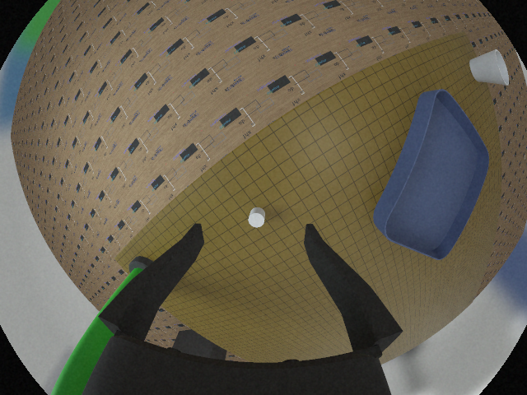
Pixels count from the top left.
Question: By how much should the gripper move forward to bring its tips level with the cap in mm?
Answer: 74 millimetres

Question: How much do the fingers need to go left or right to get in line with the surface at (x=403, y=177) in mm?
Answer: right by 183 millimetres

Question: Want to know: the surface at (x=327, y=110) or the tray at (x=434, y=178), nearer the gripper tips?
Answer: the surface at (x=327, y=110)

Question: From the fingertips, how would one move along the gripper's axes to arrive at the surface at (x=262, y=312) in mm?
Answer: right by 5 millimetres; down by 243 millimetres; forward by 91 millimetres

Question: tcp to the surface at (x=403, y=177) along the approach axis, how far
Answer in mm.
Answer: 56 millimetres

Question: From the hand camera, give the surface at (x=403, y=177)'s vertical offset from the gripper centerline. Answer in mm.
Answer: up by 39 millimetres

